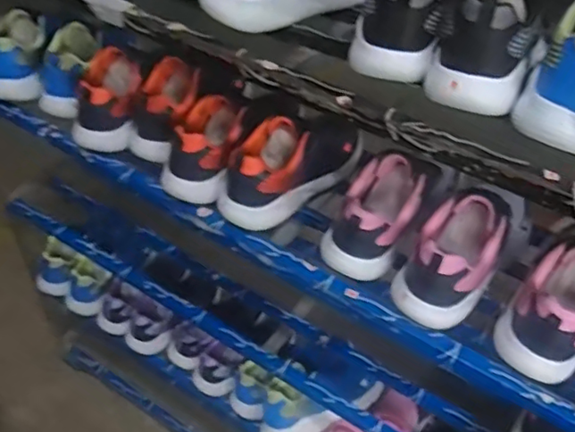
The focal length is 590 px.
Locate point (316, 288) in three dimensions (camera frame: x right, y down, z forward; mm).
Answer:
(34, 85, 684)

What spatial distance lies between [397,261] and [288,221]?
14.9cm

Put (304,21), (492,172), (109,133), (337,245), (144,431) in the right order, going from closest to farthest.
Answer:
(492,172) < (304,21) < (337,245) < (109,133) < (144,431)

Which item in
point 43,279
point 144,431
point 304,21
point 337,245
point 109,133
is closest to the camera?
point 304,21

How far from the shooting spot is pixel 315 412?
3.233 ft

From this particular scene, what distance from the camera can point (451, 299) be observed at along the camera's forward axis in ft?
2.024

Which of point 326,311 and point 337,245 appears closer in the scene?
point 337,245

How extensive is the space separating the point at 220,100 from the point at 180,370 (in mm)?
598

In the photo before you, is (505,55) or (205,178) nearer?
(505,55)

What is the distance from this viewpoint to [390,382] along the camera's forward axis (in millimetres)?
873

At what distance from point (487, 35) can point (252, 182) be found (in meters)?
0.321

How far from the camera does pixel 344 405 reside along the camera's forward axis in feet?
2.733

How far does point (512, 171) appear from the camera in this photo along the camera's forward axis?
1.515ft

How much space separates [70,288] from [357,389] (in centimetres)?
60.1

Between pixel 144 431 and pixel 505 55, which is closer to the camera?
pixel 505 55

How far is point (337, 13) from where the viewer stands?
616mm

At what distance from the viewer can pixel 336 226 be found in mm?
692

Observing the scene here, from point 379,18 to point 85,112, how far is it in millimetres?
452

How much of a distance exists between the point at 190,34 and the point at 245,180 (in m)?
0.183

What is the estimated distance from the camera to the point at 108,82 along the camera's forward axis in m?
0.848

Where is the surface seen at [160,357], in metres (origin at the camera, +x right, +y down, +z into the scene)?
(-0.247, 0.275, 1.139)

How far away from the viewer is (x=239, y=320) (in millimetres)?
1195

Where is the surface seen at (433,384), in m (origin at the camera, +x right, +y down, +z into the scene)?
(0.287, 0.331, 1.152)
